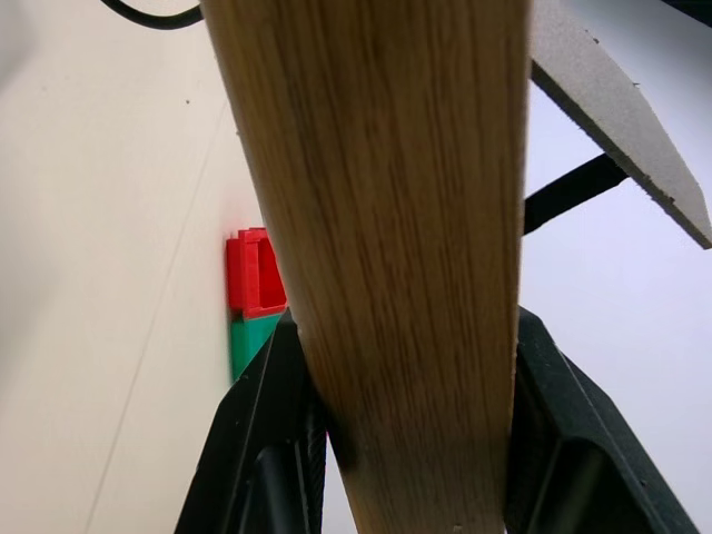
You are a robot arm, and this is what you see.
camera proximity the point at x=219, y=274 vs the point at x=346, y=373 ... point at x=346, y=373
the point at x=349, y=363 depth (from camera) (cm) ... 6.1
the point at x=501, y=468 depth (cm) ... 6.8
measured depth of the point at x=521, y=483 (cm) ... 6.6
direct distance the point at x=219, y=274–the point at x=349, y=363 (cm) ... 45.3
